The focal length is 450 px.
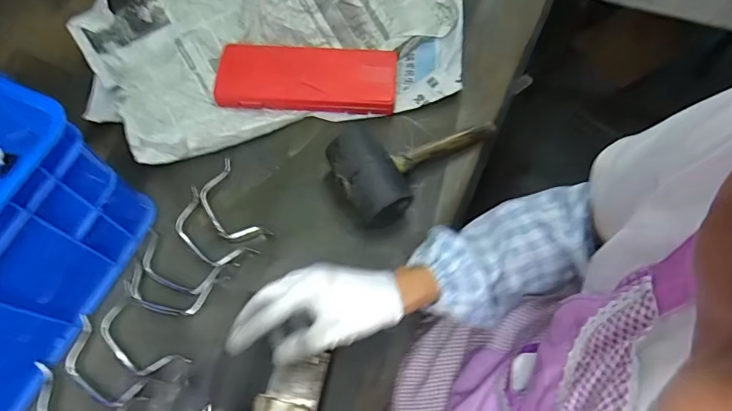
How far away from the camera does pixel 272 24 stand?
67.5cm

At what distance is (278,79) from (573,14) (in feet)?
3.66

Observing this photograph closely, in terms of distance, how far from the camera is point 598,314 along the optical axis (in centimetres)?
29.1

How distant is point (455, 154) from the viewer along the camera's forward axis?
62.3 centimetres

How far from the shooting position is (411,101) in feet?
2.16

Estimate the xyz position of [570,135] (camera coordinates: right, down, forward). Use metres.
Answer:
(0.774, -0.265, 1.720)

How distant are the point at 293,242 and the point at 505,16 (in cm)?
55.0

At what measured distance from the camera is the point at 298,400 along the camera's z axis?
0.44 metres

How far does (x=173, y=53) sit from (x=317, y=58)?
0.21 metres

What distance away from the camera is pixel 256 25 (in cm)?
67.5

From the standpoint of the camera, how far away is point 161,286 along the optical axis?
0.53m

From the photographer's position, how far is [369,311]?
0.39 m

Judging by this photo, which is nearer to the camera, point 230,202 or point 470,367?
point 470,367

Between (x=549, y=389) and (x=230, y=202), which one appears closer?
(x=549, y=389)

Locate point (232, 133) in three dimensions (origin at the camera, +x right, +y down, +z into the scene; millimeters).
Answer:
(-180, -96, 611)

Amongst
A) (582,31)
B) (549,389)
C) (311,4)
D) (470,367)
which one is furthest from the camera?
(582,31)

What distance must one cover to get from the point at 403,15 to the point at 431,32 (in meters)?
0.05

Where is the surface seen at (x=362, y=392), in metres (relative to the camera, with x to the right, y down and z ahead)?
(-0.004, 0.208, 0.498)

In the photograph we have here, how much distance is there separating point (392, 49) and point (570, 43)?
40.80 inches

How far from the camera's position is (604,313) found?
11.27 inches

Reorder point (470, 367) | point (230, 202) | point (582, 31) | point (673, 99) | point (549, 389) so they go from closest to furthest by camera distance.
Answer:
point (549, 389), point (470, 367), point (230, 202), point (582, 31), point (673, 99)

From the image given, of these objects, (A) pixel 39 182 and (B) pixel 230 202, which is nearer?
(A) pixel 39 182

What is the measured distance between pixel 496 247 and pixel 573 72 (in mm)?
1341
